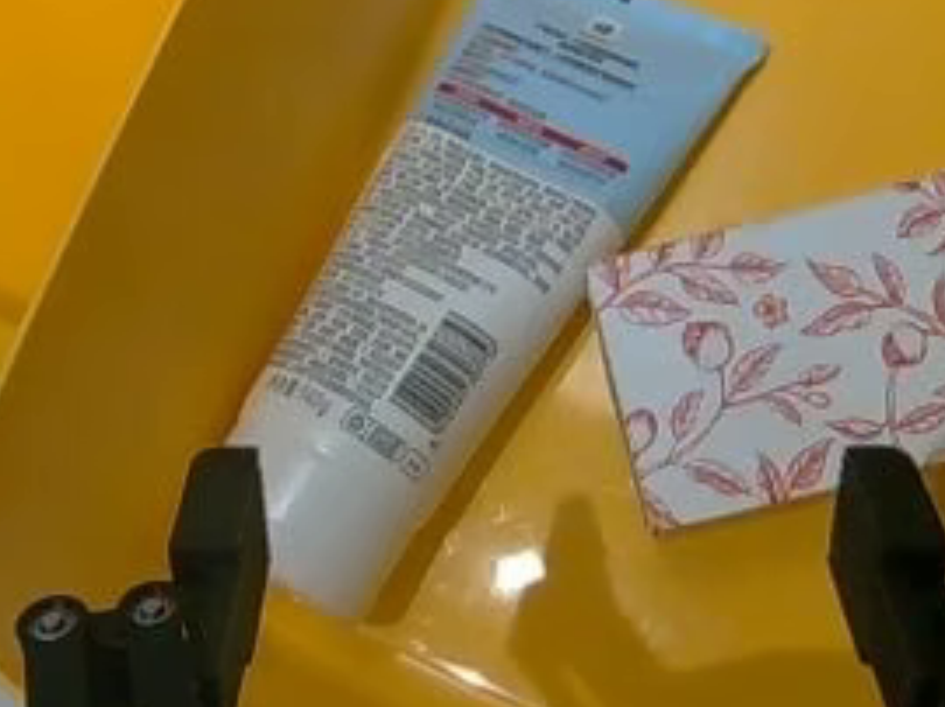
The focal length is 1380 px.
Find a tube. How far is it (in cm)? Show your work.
Position in the image: (575, 92)
Edge pixels: (362, 196), (555, 335)
Apparent size = √((555 - 362)² + (335 - 196)²) = 238 px
Physical size ≈ 6.0 cm
Distance = focal length · physical size / apparent size = 1380 · 6.0 / 238 = 34.8 cm
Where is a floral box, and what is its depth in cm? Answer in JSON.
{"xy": [894, 313], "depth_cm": 29.9}
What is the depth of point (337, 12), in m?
0.310
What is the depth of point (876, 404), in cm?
29.5
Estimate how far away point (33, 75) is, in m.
0.388
